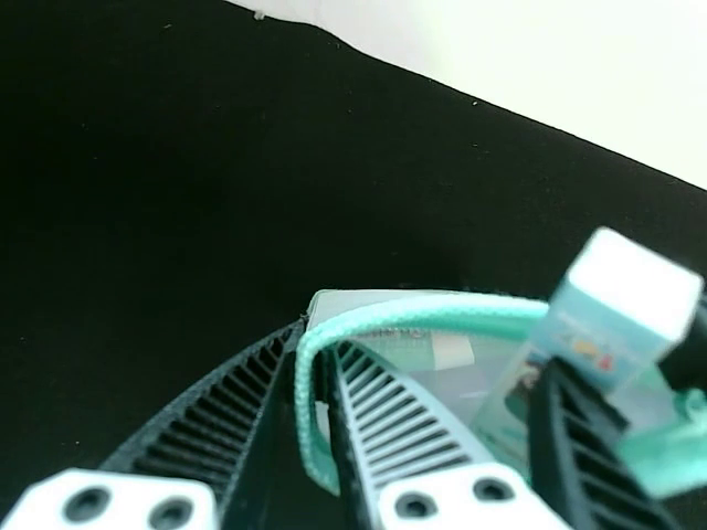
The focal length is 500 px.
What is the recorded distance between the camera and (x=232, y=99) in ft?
1.00

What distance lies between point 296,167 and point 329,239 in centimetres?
4.9

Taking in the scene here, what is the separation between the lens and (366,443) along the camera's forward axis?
0.09 meters

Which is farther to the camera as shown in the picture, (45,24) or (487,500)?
(45,24)

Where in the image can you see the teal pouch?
(441, 316)

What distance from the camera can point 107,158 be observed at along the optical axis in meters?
0.28

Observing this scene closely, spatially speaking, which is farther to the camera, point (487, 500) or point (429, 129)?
point (429, 129)

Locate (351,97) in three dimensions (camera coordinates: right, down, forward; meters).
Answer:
(0.006, -0.103, 0.323)

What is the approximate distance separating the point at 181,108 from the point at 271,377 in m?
0.23

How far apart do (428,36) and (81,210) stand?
24.2 centimetres

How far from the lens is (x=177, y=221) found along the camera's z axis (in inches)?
11.04

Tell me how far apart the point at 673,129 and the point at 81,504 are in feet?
1.37

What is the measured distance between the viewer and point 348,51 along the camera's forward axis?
332mm

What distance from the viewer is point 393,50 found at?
0.33m

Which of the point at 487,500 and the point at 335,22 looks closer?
the point at 487,500

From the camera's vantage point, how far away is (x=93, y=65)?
0.30 metres

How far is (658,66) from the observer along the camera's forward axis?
1.162 ft

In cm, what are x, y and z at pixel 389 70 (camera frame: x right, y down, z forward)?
(3.2, -12.5, 33.4)
